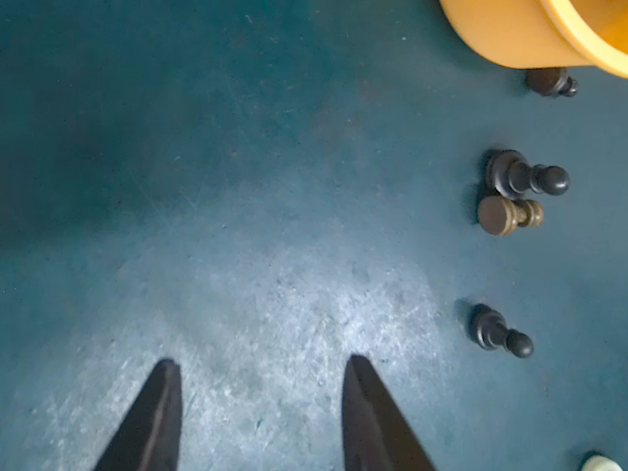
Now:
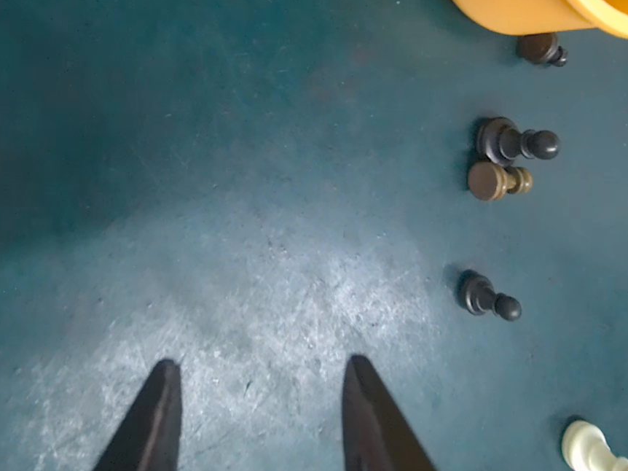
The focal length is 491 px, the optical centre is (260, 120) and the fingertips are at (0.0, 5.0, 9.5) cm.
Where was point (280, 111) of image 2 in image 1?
[287, 150]
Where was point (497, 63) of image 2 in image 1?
[506, 93]
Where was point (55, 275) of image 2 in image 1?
[68, 317]
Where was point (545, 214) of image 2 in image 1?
[557, 246]
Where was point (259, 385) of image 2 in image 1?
[270, 423]
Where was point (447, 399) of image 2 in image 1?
[460, 434]
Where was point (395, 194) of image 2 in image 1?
[404, 229]
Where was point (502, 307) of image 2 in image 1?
[514, 344]
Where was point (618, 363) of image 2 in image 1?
out of view
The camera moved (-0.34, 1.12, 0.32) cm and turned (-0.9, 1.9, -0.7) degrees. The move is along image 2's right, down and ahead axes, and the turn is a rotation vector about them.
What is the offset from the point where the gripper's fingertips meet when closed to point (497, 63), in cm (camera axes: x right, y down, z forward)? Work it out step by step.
In image 1: (506, 93)
Lens distortion: small
Without the rotation = (506, 93) rotated by (0.9, -1.9, 0.7) degrees = (487, 89)
Disparity in y = 89 - 63 = 26 px
Pixels from centre = 89 - 120 = -31 px
Depth = (focal length × move down - pixels from centre × move ahead) / disparity = (491 × 1.12 - (-31) × 0.32) / 26 = (549.92 - (-9.92)) / 26 = 559.84 / 26 = 21.5 cm
Right of the camera ≈ 10.4 cm
Down from the camera ≈ -2.3 cm
From the fingertips = (right, down, depth) - fingertips = (10.4, -2.3, 21.5) - (0.0, 5.0, 9.5) = (10.4, -7.3, 12.0) cm
Between the fingers? no
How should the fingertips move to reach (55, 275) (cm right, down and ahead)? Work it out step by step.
In image 1: (68, 317)
Lens distortion: small, but non-square pixels can throw off triangulation
Depth by eye ≈ 16.0 cm
Right of the camera ≈ -6.7 cm
Down from the camera ≈ 4.8 cm
From the fingertips = (right, down, depth) - fingertips = (-6.7, 4.8, 16.0) - (0.0, 5.0, 9.5) = (-6.7, -0.2, 6.5) cm
Between the fingers? no
